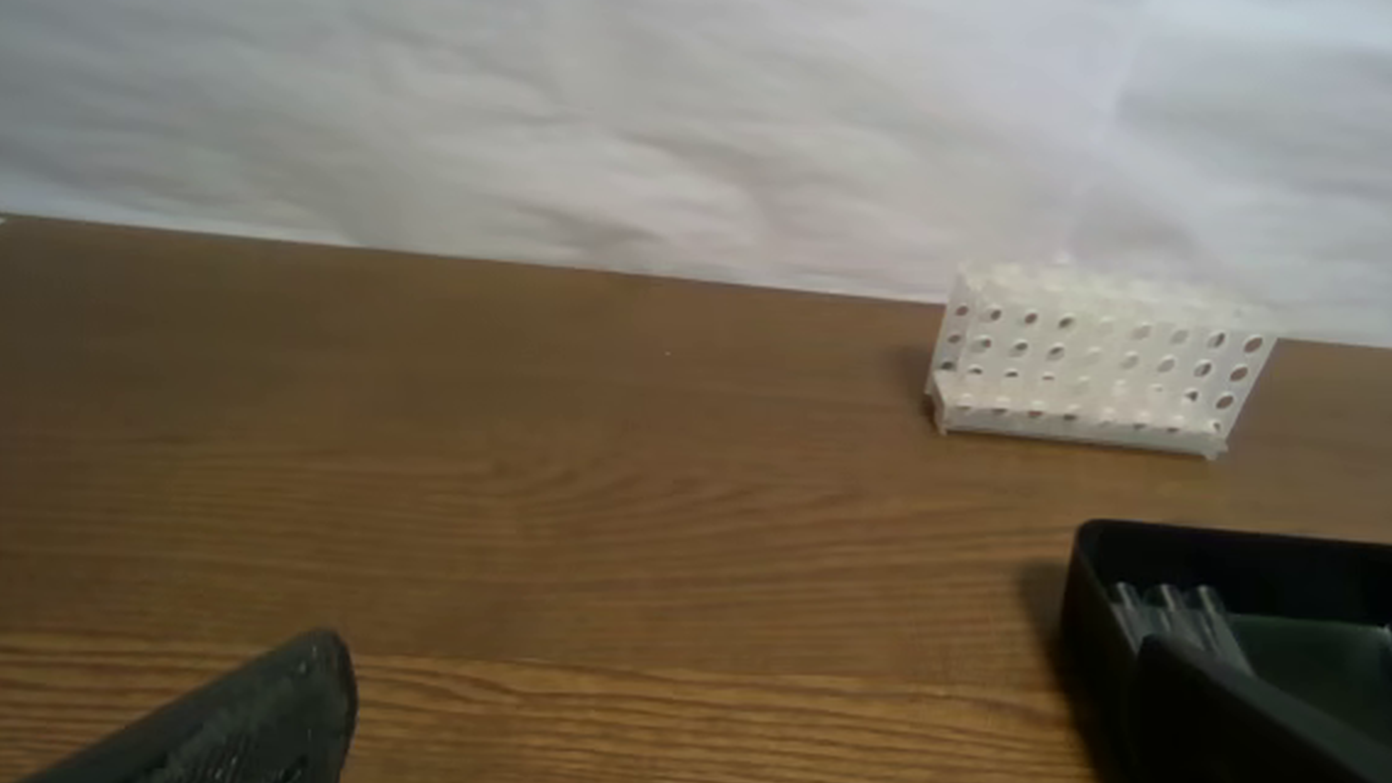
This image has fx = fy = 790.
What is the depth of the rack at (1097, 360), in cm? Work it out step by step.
Physical size: about 19.1 cm
Edge pixels: (935, 342), (1261, 373)
Size in pixels = sqrt((1261 - 935)^2 + (373 - 342)^2) = 327 px
Depth = focal length * physical size / size in pixels = 790 * 19.1 / 327 = 46.1 cm
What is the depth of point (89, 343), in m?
0.455
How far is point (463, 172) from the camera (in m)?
0.590
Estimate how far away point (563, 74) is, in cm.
55.4
